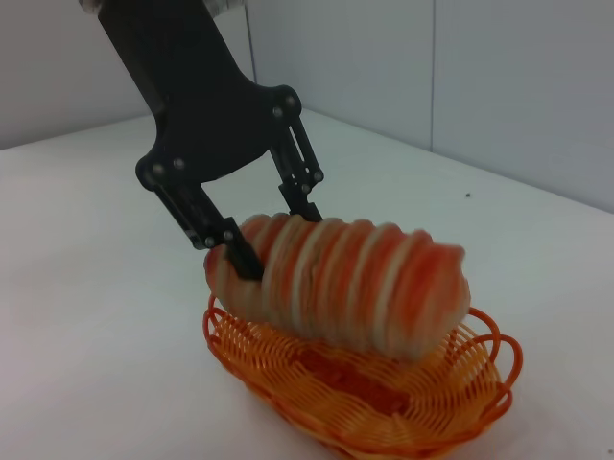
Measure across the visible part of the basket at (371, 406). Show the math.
Actual size ≈ 13.3 cm
Opposite edges: (235, 376), (510, 388)
Apparent size = sqrt((510 - 235)^2 + (388 - 376)^2) = 275 px
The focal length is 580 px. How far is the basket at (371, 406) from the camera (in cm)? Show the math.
Distance = focal length * actual size / apparent size = 580 * 13.3 / 275 = 28.1 cm
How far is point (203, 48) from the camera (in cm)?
22.2
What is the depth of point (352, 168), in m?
0.635
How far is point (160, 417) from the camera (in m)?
0.322
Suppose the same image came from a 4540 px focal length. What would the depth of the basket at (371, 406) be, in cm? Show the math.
Distance = focal length * actual size / apparent size = 4540 * 13.3 / 275 = 219.6 cm
